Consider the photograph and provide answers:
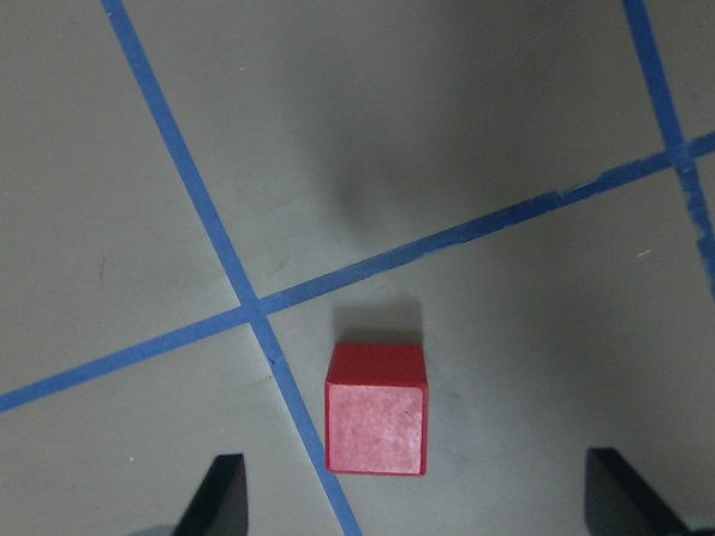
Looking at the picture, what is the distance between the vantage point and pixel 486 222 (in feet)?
0.952

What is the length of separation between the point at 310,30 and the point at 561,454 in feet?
0.879

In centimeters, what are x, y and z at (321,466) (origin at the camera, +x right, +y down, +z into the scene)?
(-2.1, 11.7, 32.9)

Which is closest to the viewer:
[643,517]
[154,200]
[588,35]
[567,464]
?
[643,517]

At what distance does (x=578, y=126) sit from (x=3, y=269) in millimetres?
316

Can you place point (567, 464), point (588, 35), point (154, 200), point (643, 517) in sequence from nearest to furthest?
point (643, 517) → point (588, 35) → point (154, 200) → point (567, 464)

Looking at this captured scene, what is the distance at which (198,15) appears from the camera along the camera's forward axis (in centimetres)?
27.6

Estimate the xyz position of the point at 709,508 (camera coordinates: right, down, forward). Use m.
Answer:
(0.205, 0.140, 0.320)

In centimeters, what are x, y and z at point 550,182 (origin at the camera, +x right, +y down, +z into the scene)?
(9.9, -4.4, 28.3)

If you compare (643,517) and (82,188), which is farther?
(82,188)

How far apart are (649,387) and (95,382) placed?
0.312 metres

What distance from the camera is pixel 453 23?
0.885 feet

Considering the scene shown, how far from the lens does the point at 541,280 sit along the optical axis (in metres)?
0.295

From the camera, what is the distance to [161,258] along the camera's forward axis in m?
0.305

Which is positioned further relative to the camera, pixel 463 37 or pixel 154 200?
pixel 154 200

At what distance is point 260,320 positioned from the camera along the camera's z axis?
12.22 inches

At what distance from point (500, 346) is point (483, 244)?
0.191 feet

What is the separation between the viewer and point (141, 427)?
32.9cm

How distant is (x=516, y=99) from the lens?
0.903 ft

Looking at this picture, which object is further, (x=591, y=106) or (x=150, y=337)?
(x=150, y=337)

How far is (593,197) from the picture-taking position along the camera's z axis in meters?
0.283

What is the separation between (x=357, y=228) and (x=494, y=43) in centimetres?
11.4

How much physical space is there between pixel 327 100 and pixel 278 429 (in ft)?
0.611
